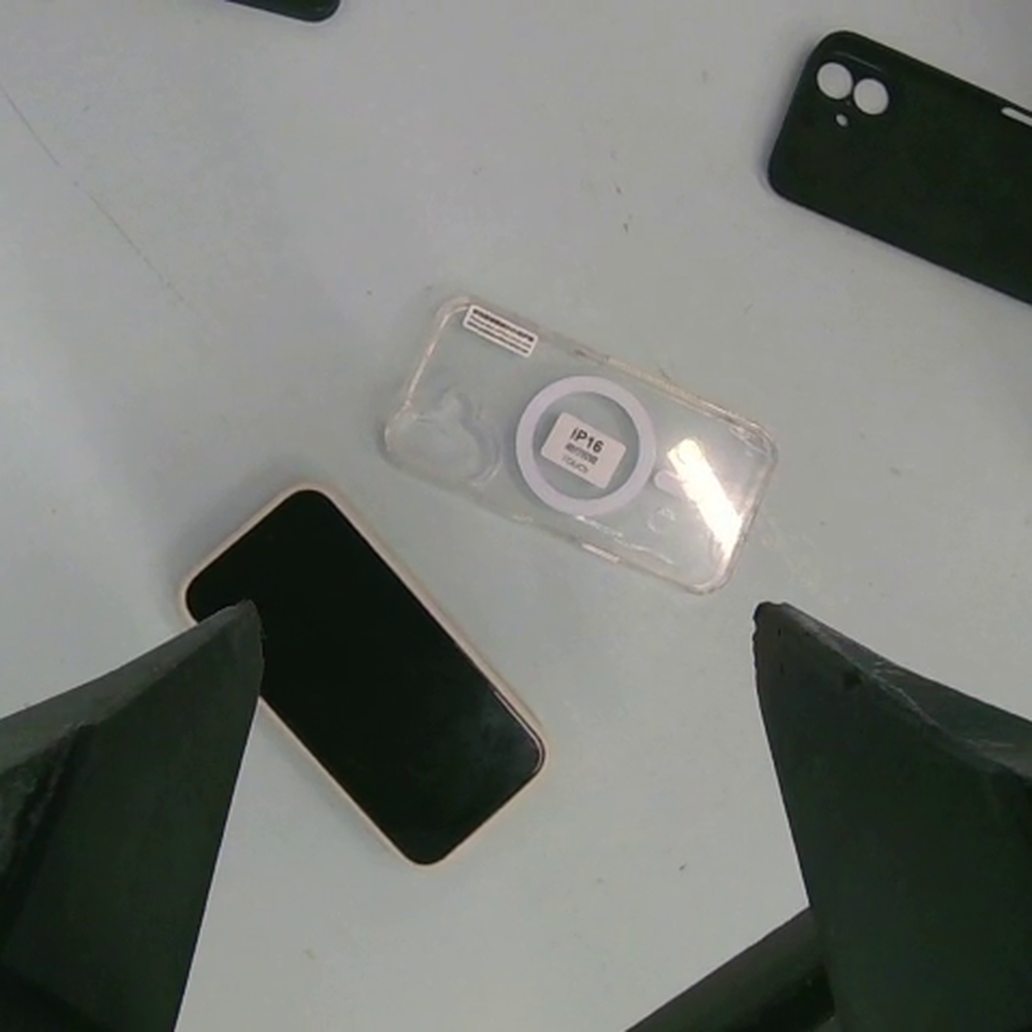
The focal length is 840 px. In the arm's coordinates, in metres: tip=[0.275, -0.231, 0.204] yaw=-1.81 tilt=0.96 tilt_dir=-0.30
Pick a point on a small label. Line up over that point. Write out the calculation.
Small label: at (581, 450)
Going straight down, the gripper lands at: (469, 604)
Offset right in the picture ≈ 0.045 m
Offset up in the picture ≈ 0.062 m
Picture right, in the arm's axes = (cos(yaw), sin(yaw)) = (cos(-1.81), sin(-1.81)) = (-0.237, -0.972)
Picture up, in the arm's axes = (-sin(yaw), cos(yaw)) = (0.972, -0.237)
Move = offset right × picture right + offset up × picture up = 0.045 × (-0.237, -0.972) + 0.062 × (0.972, -0.237) = (0.050, -0.058) m
Target = tip + move = (0.275, -0.231) + (0.050, -0.058) = (0.325, -0.289) m
Distance to move = √(0.050² + (-0.058)²) = 0.077 m
Lined up to begin with (within 0.02 m)? 0.077 ≥ 0.02, so no
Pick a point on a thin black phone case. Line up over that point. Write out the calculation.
Thin black phone case: at (992, 192)
Going straight down, the gripper lands at: (469, 604)
Offset right in the picture ≈ 0.227 m
Offset up in the picture ≈ 0.177 m
Picture right, in the arm's axes = (cos(yaw), sin(yaw)) = (cos(-1.81), sin(-1.81)) = (-0.237, -0.972)
Picture up, in the arm's axes = (-sin(yaw), cos(yaw)) = (0.972, -0.237)
Move = offset right × picture right + offset up × picture up = 0.227 × (-0.237, -0.972) + 0.177 × (0.972, -0.237) = (0.118, -0.263) m
Target = tip + move = (0.275, -0.231) + (0.118, -0.263) = (0.393, -0.494) m
Distance to move = √(0.118² + (-0.263)²) = 0.288 m
Lined up to begin with (within 0.02 m)? 0.288 ≥ 0.02, so no
